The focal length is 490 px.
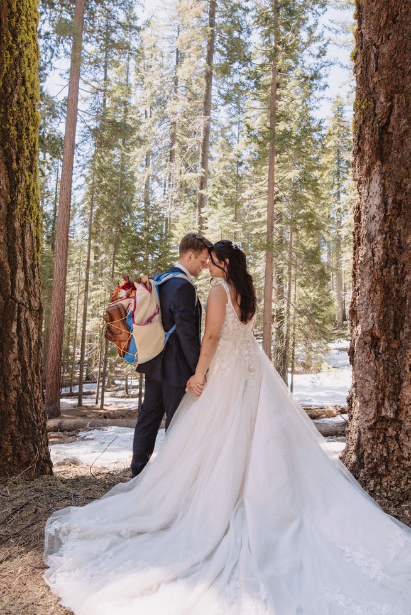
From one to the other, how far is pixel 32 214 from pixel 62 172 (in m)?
8.93

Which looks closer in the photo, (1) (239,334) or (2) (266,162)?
(1) (239,334)

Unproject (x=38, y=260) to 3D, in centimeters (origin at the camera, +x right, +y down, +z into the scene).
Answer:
(-130, -37, 378)

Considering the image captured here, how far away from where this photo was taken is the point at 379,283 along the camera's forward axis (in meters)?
3.02

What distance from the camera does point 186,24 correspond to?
21156mm

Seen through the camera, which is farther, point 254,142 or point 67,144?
point 254,142

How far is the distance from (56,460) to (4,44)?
14.2ft

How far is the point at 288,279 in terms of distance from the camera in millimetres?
16214

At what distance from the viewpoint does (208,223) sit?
52.7 ft

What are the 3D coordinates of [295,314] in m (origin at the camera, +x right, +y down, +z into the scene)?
(3.08, 0.22, 16.65)

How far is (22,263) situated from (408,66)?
2879mm

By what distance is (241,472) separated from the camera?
3140 millimetres

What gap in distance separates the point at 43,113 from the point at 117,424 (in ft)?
26.8

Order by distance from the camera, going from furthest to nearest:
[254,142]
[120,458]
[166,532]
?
[254,142] > [120,458] > [166,532]

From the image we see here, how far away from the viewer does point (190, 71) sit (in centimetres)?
2016

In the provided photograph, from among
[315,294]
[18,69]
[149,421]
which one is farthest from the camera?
[315,294]

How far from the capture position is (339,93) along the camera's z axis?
24.7 metres

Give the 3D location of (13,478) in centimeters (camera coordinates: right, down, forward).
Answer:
(-135, 120, 350)

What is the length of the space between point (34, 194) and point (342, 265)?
26774 mm

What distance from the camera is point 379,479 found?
3.04m

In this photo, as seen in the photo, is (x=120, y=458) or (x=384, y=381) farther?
(x=120, y=458)

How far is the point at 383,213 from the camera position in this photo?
299cm

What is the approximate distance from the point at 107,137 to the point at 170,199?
28.6ft
